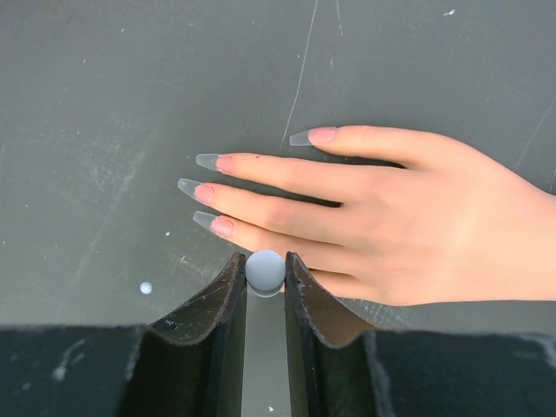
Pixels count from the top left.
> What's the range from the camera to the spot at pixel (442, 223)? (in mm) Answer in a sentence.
In camera coordinates, the spot at pixel (442, 223) has a depth of 153 mm.
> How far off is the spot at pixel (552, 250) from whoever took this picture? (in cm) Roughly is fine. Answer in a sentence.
Seen from the camera, the spot at pixel (552, 250) lies at a depth of 15 cm.
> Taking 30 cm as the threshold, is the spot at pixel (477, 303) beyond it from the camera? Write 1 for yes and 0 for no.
0
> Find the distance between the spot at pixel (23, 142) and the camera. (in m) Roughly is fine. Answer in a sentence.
The camera sees the spot at pixel (23, 142) at a depth of 0.19 m.
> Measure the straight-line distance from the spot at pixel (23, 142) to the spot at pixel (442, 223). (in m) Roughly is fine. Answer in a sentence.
In the real scene, the spot at pixel (23, 142) and the spot at pixel (442, 223) are separated by 0.23 m, point to point.
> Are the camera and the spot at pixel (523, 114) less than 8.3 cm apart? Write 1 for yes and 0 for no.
0
